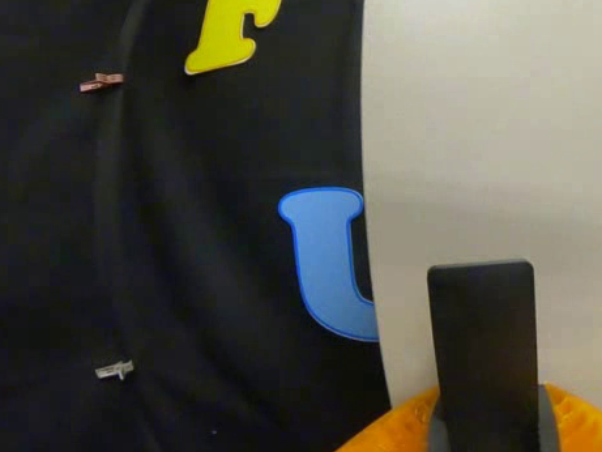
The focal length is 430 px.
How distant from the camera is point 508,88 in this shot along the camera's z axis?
0.139 m

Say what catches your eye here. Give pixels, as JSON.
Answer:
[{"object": "flat black handle", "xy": [482, 349]}]

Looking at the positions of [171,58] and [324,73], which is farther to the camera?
[171,58]

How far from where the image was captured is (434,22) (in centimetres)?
14.6

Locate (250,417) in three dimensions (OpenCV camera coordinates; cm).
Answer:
(-14.5, 43.0, 80.0)

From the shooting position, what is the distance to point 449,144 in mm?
147

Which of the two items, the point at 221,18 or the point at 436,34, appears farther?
the point at 221,18

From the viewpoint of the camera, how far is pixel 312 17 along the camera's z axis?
0.717m

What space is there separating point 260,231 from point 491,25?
0.651 m

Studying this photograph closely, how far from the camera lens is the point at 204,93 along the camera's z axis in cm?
79.9

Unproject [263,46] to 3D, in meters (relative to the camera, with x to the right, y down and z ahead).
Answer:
(-0.102, -0.373, 0.753)

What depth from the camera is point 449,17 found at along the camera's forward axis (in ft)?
0.472

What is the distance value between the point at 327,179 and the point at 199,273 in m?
0.317

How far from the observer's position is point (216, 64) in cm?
79.0

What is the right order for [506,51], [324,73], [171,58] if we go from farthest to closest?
[171,58], [324,73], [506,51]

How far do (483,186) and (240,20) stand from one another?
79.4 centimetres

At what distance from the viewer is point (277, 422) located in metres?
0.784

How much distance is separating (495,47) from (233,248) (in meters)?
0.685
